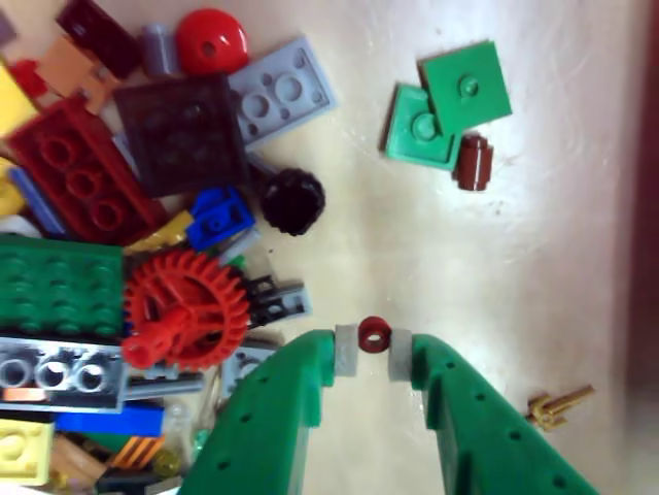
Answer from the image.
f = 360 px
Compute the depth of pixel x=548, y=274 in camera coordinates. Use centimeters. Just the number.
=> 10.7
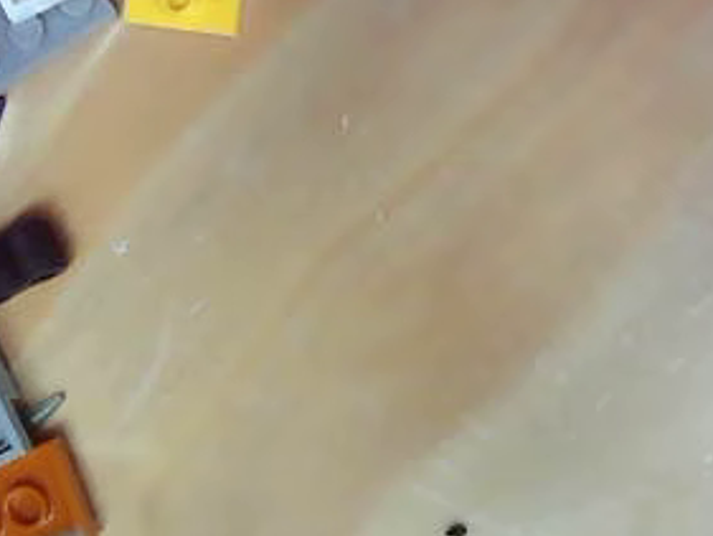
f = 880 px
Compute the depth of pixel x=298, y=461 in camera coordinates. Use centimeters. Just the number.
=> 17.0
